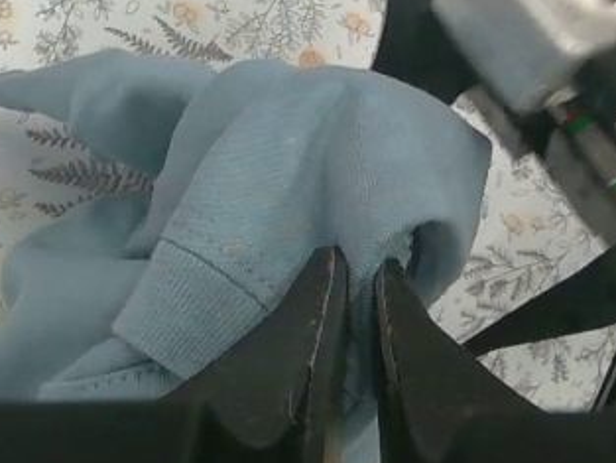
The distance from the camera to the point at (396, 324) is 0.105 metres.
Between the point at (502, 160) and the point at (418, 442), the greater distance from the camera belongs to the point at (502, 160).
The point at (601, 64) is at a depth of 0.172 metres.
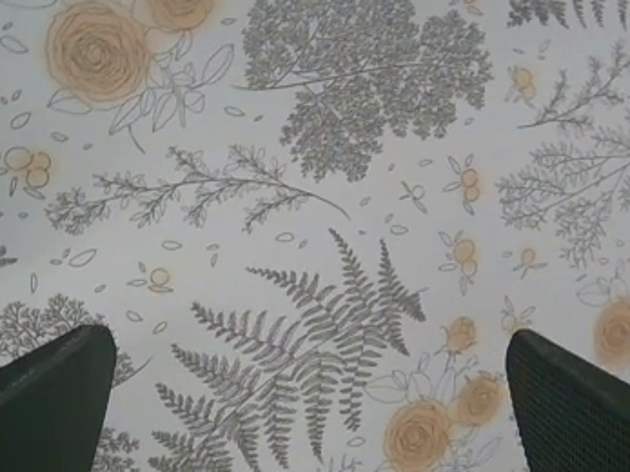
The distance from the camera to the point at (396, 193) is 0.342 metres.
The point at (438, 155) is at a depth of 0.351 metres.
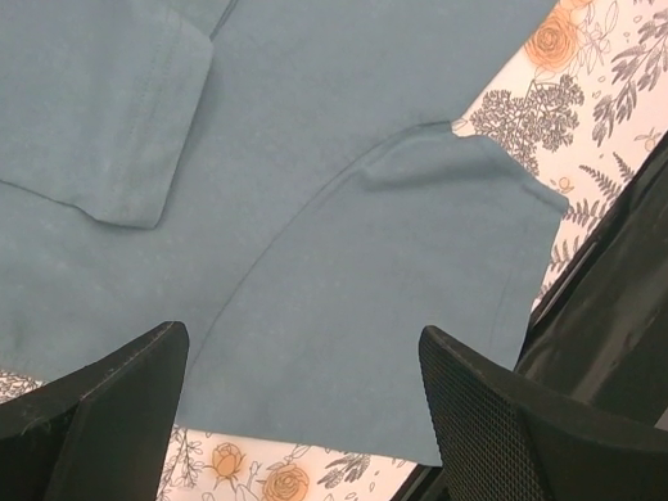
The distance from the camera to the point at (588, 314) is 0.345 metres.
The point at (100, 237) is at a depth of 0.248 metres.
